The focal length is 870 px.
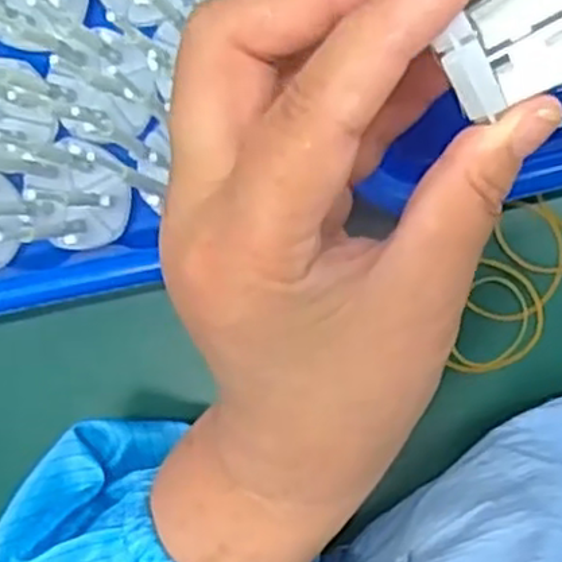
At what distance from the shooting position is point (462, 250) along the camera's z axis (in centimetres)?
20.5

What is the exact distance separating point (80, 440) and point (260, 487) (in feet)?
0.334

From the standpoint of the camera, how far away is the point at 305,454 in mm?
223

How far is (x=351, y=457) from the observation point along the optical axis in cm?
22.4

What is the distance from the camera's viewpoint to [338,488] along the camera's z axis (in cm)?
23.4

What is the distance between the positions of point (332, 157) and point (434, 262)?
1.45 inches

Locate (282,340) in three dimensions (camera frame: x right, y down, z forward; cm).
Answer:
(0.1, 1.4, 19.9)

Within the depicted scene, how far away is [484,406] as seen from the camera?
317 millimetres

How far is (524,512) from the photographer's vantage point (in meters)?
0.231

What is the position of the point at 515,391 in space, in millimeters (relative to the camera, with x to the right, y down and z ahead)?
(88, 41, 316)

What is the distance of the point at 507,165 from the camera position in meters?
0.202

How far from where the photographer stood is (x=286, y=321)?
0.641 ft

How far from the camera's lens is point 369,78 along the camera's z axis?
0.595 feet

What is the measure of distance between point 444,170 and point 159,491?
13.6 cm

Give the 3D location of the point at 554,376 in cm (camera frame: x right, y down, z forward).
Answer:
(10.2, 3.6, 31.4)
